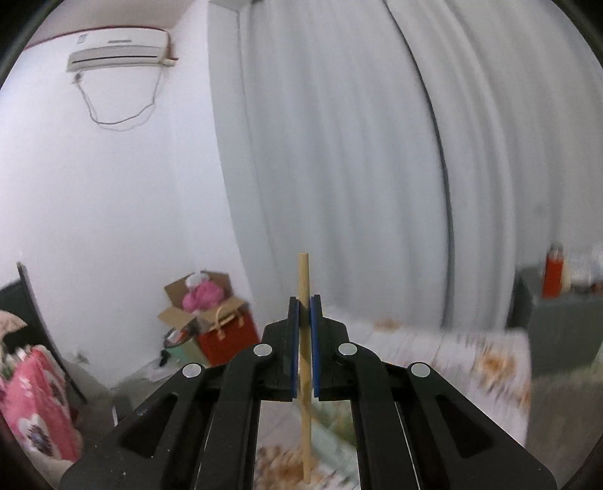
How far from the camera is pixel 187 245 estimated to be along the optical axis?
151.4 cm

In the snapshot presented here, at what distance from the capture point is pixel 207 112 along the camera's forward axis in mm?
1077

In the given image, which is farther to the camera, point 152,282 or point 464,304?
point 152,282

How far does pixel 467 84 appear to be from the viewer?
21.91 inches

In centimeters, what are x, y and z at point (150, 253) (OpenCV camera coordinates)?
(-105.4, 3.6, 130.1)

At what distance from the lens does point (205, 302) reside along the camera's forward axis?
4.078 ft

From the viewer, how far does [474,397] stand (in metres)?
0.28

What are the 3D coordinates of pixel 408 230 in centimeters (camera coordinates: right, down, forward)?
(40.0, -7.0, 86.9)

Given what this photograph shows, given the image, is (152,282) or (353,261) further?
(152,282)

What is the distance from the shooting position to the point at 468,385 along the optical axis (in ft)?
1.04

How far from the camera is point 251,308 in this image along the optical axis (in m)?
1.32

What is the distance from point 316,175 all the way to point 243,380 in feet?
3.50

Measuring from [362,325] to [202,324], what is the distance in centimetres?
93.4

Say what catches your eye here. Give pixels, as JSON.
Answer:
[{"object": "grey cabinet", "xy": [558, 324]}, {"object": "red bottle", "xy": [553, 275]}, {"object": "holder", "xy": [332, 437]}]

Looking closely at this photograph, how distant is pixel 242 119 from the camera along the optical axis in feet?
3.80

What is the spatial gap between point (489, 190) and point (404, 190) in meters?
0.35

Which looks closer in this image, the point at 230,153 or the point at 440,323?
the point at 440,323

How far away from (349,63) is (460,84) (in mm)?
483
